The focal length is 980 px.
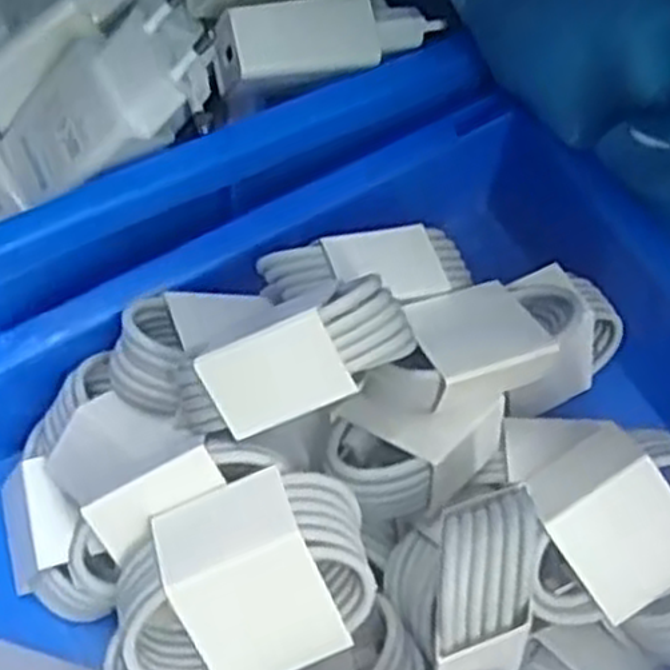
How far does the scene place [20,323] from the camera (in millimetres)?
302

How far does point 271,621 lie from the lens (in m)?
0.250

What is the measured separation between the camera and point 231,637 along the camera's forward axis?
0.249 meters

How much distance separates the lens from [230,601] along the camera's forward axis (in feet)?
0.805

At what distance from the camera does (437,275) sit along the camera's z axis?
0.300 m

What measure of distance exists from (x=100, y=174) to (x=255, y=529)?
0.119 m

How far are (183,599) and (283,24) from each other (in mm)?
176

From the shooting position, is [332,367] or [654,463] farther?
[654,463]

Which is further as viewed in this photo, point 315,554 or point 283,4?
point 283,4

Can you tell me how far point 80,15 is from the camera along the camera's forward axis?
305 mm

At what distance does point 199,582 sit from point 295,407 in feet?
0.159

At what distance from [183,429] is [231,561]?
0.205 ft

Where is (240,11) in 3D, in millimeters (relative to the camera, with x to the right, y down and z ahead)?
(-29, -100, 302)

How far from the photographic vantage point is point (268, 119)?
1.004 ft

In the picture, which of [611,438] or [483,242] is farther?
[483,242]

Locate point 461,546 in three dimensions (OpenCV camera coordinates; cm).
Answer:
(3.1, 5.2, 24.3)

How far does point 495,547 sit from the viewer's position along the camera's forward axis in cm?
24.1

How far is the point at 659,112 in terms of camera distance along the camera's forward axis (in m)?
0.260

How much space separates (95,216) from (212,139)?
0.141ft

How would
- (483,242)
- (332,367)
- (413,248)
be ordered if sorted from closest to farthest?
1. (332,367)
2. (413,248)
3. (483,242)

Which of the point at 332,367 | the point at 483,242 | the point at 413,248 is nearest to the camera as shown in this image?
the point at 332,367

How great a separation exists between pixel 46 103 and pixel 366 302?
129 millimetres

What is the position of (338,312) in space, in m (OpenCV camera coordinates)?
(0.001, -0.005, 0.244)
